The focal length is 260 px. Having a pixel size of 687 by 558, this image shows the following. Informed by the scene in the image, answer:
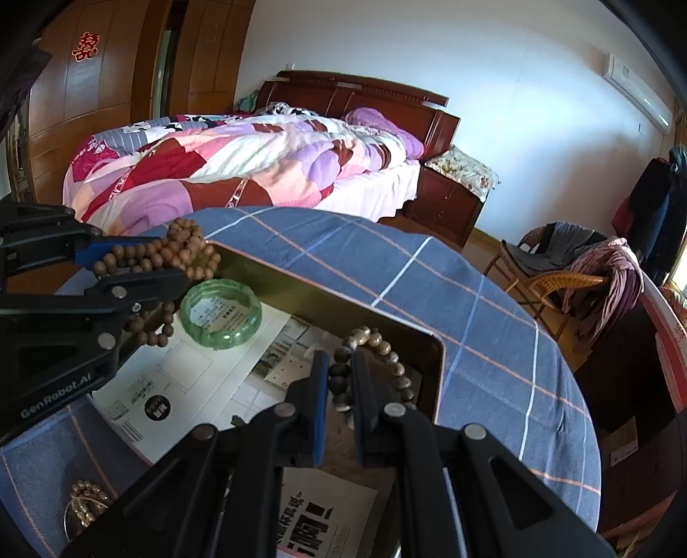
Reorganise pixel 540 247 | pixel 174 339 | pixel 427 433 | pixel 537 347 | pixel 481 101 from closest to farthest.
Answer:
pixel 427 433, pixel 174 339, pixel 537 347, pixel 540 247, pixel 481 101

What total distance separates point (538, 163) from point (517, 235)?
0.664m

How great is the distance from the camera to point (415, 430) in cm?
6.2

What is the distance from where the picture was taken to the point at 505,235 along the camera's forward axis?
6.155 feet

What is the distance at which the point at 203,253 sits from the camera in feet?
0.484

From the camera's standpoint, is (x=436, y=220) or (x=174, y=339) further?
(x=436, y=220)

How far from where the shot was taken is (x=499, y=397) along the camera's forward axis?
0.588 feet

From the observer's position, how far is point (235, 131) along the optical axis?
2.593 ft

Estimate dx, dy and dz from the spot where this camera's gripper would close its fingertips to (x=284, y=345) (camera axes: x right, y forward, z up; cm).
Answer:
(-3.7, 5.5, -0.1)

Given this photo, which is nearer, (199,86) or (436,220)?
(436,220)

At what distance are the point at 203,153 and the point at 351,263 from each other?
25.66 inches

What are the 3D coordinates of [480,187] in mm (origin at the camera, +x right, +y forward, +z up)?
(991, 1500, 722)

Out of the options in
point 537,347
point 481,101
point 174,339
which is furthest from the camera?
point 481,101

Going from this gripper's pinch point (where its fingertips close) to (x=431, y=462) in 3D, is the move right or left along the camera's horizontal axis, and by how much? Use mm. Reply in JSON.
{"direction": "right", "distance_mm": 21}

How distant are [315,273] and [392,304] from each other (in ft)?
0.260

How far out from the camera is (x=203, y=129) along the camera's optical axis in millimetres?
836

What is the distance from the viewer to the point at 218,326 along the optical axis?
0.582ft

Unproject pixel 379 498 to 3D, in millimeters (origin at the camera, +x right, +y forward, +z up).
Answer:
(25, 113, -115)

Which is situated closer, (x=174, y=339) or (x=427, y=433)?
(x=427, y=433)

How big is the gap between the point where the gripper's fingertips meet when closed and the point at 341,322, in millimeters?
61

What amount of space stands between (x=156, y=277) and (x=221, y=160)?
68.7 centimetres

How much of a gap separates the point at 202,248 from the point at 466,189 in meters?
1.865

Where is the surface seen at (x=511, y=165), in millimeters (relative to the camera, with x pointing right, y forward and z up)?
(1396, 1558, 1010)

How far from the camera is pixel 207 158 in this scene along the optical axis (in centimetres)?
61.8

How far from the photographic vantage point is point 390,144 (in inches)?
51.94

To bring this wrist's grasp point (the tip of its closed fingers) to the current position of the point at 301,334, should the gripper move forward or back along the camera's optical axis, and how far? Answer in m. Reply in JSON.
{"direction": "forward", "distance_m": 0.066}

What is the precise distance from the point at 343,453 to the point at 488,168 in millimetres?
2180
